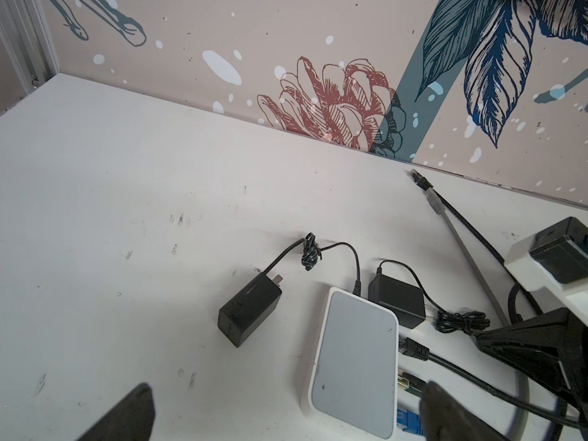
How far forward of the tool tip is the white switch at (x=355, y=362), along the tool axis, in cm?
9.6 cm

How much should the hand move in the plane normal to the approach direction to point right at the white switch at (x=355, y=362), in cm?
6.0 cm right, then 9.9 cm down

